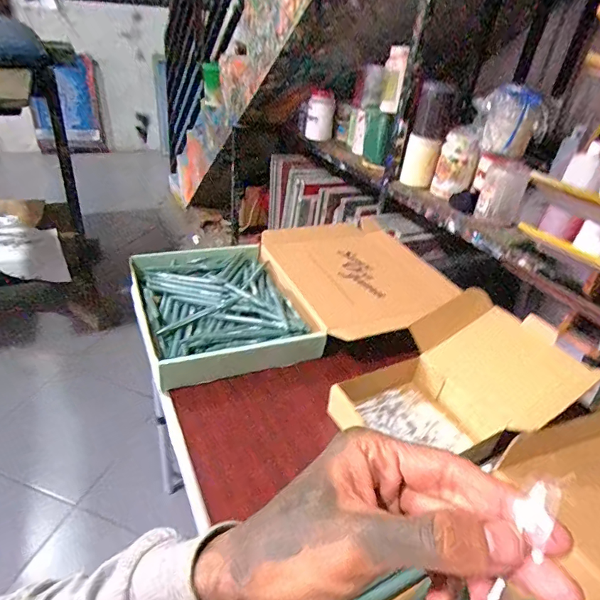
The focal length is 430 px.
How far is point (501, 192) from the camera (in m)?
0.997
